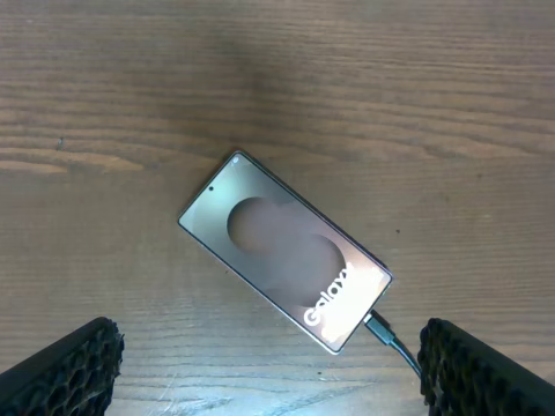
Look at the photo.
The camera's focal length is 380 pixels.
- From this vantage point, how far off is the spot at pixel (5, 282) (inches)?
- 10.9 in, roughly.
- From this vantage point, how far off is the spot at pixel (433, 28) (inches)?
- 13.9 in, roughly.
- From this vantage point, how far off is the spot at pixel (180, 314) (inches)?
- 11.3 in, roughly.
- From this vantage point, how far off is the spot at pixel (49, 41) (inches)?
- 12.3 in, roughly.
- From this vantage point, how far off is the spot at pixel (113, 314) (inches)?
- 11.1 in, roughly.
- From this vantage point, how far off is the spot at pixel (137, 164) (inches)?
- 11.9 in, roughly.
